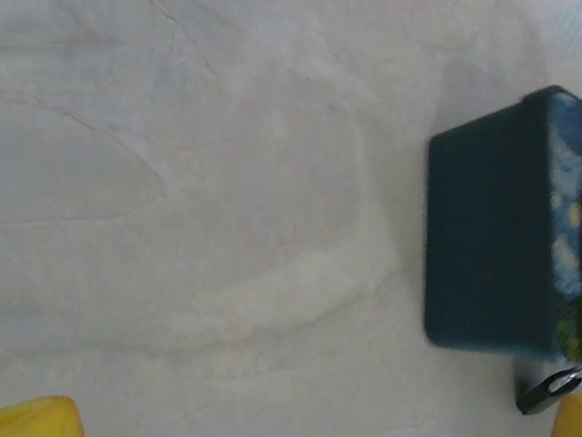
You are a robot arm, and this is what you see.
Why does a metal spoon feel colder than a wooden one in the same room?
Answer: Metal conducts heat away from your hand faster than wood does, so it feels colder even at the same temperature.
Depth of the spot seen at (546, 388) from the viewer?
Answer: 268 mm
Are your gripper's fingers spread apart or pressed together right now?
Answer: They are spread apart, with one at each bottom corner of the view.
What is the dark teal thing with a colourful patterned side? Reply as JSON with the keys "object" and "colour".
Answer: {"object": "box-like container or case", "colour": "dark teal"}
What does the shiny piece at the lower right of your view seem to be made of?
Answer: It seems to be made of metal.
